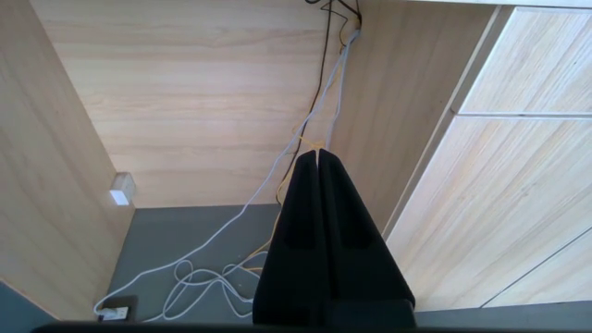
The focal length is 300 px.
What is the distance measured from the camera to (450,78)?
1.279ft

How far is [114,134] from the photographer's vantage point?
940mm

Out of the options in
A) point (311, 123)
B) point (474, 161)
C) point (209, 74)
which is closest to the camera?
point (474, 161)

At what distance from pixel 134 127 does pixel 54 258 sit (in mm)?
399

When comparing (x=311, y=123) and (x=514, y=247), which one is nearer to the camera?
(x=514, y=247)

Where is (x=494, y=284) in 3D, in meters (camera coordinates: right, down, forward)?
(0.552, 0.308, 0.849)

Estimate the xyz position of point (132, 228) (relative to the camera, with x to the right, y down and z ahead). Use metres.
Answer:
(-0.590, 0.207, 1.132)

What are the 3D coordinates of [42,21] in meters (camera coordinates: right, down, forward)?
(-0.571, -0.343, 0.706)

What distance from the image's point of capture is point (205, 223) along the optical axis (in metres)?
1.17

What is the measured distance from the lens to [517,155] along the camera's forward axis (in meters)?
0.46

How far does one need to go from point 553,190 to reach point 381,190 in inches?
11.42

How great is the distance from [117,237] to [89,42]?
0.62m

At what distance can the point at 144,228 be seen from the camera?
1.14 meters

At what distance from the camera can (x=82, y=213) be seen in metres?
0.87

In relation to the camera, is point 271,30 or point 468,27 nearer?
point 468,27

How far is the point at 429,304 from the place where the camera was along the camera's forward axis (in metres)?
0.92

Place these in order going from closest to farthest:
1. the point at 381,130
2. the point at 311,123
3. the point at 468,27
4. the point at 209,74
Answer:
the point at 468,27 → the point at 381,130 → the point at 209,74 → the point at 311,123

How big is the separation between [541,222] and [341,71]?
0.56m

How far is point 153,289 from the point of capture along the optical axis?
39.62 inches

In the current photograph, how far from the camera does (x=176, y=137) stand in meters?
0.96

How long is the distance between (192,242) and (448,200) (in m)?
0.88

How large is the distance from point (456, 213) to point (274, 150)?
0.62 m

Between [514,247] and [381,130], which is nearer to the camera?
[381,130]
